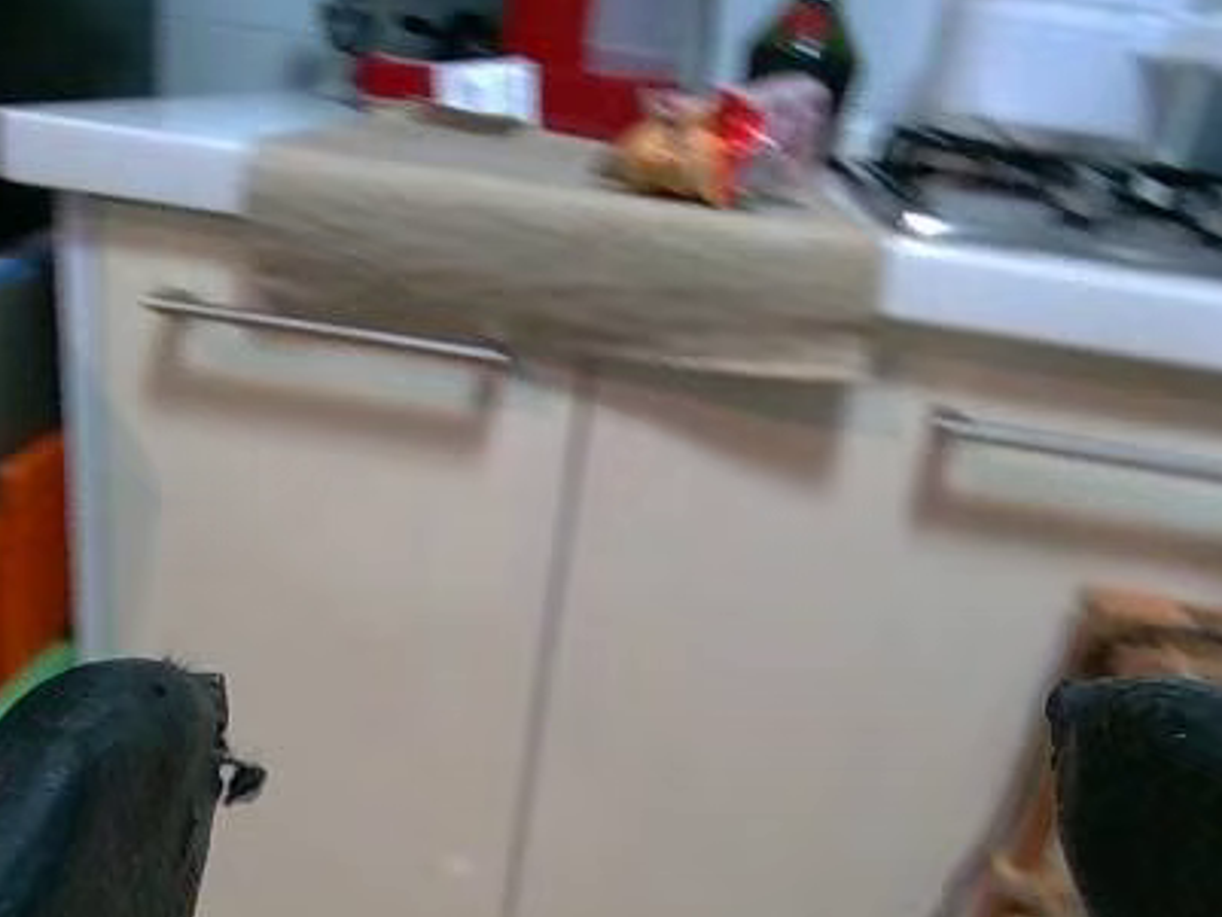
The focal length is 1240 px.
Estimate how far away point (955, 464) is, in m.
0.66
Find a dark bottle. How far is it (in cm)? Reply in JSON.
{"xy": [806, 38], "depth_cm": 97.5}
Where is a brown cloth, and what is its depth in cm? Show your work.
Location: (391, 220)
Opposite edges: (251, 204), (873, 292)
Apparent size = sqrt((873 - 251)^2 + (292 - 204)^2) = 628 px
Real size ≈ 31.8 cm
Depth = focal length * real size / apparent size = 1240 * 31.8 / 628 = 62.8 cm
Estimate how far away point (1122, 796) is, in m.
0.09
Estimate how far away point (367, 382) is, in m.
0.68
